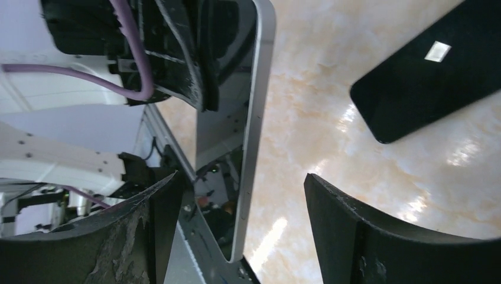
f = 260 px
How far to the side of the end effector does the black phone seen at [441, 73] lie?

6.5 inches right

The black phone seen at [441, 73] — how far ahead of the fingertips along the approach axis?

4.0 inches

